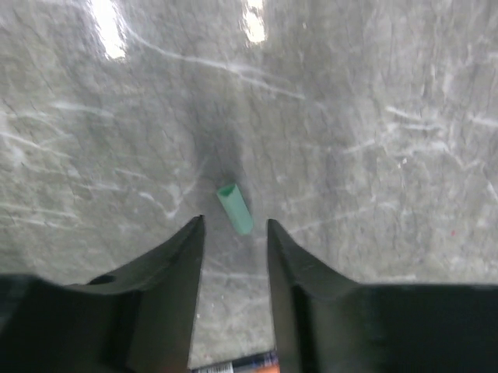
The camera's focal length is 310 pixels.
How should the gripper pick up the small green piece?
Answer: Close the fingers gently across its narrow sides so that it doesn't slip or roll away.
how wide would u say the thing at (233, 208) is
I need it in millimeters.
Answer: 13 mm
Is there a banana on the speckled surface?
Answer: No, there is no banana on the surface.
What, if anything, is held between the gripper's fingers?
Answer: The gripper's fingers are open and don't appear to be holding anything.
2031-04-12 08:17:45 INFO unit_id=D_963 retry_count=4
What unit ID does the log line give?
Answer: The log line gives the unit ID D_963.
